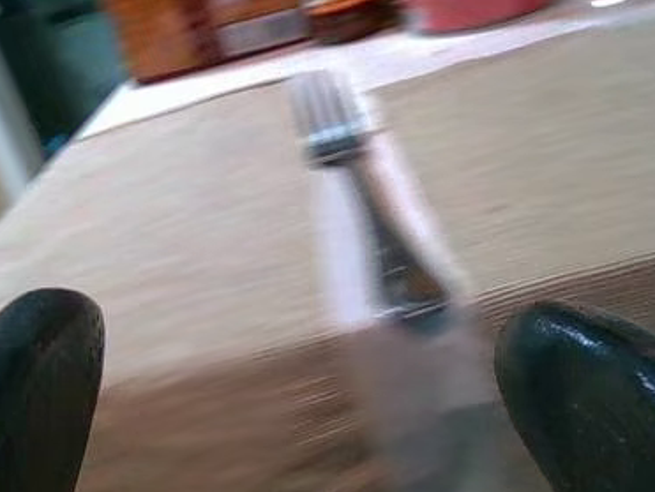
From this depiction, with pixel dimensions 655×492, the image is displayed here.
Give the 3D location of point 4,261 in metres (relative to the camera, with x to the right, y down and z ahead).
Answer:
(-0.148, 0.007, 0.315)

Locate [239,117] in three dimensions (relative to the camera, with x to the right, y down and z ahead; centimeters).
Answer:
(-5.3, -7.7, 42.9)

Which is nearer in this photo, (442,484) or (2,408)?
(2,408)

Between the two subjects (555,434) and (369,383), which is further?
(369,383)

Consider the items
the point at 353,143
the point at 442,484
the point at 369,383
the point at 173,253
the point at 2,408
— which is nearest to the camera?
the point at 2,408

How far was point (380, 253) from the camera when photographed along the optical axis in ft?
0.762

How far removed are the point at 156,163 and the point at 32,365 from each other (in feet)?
1.082

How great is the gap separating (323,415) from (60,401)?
0.131 meters

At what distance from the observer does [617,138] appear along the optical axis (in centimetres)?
26.1

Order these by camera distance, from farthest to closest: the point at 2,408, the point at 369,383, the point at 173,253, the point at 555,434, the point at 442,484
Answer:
the point at 173,253 > the point at 442,484 > the point at 369,383 > the point at 555,434 > the point at 2,408

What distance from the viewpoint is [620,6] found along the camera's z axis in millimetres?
422

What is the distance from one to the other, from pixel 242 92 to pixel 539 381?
0.414 meters

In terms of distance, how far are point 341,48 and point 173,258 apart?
1.025ft

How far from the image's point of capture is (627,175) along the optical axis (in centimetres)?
23.5

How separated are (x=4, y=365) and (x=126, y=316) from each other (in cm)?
17.1

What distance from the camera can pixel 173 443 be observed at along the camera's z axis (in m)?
0.207

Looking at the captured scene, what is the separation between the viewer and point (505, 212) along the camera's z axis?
0.235 meters

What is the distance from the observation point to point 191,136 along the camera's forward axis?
0.421m

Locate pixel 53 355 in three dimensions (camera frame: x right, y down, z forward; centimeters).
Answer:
(-3.1, 1.3, 8.0)

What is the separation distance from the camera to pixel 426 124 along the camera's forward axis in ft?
1.075

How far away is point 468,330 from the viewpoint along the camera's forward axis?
0.649ft

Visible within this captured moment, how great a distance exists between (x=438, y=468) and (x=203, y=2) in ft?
1.507
